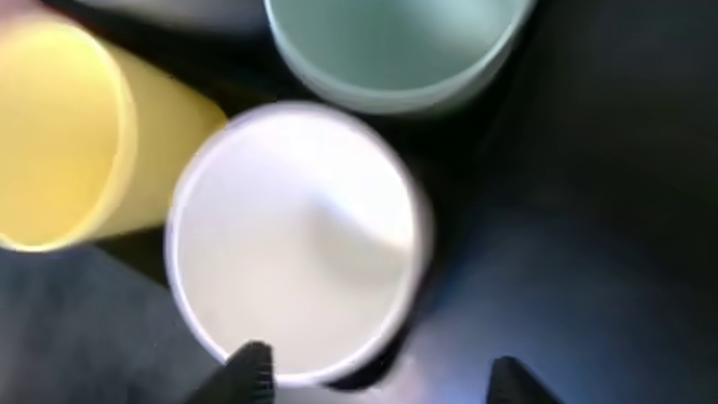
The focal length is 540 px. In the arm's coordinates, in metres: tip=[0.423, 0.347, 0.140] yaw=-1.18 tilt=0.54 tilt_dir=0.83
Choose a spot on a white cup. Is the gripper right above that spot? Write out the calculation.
White cup: at (262, 180)
Spot straight below the gripper: (455, 278)
Gap right in the image ~ -0.049 m
Gap up in the image ~ 0.036 m
Image right, in the arm's axes = (cos(yaw), sin(yaw)) = (cos(-1.18), sin(-1.18)) = (0.381, -0.925)
Image up, in the arm's axes = (-sin(yaw), cos(yaw)) = (0.925, 0.381)
Move = gap right * image right + gap up * image up = -0.049 * (0.381, -0.925) + 0.036 * (0.925, 0.381) = (0.015, 0.059) m
Target = tip + move = (0.423, 0.347) + (0.015, 0.059) = (0.438, 0.406) m
Distance to move = sqrt(0.015**2 + 0.059**2) = 0.061 m
Lined up (within 0.02 m)? 0.061 >= 0.02, so no
